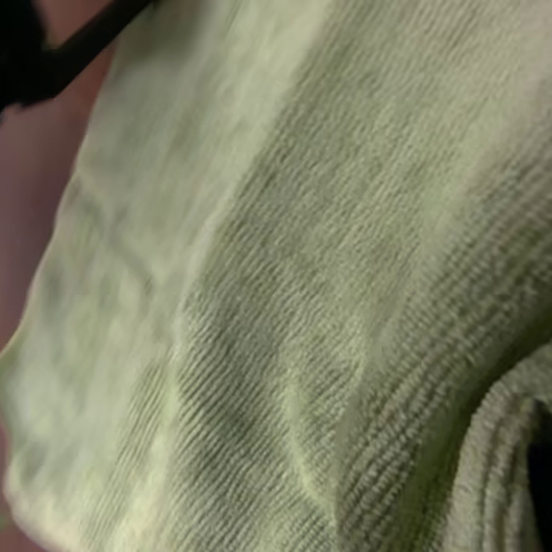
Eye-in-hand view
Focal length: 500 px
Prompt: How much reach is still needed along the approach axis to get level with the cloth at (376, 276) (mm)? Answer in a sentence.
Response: The forward distance from the fingertips along the gripper's axis to the cloth at (376, 276) is 33 mm.

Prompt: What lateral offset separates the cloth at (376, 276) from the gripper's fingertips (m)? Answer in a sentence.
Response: For the fingers to line up with the cloth at (376, 276), the hand should shift 0.036 m to the right.

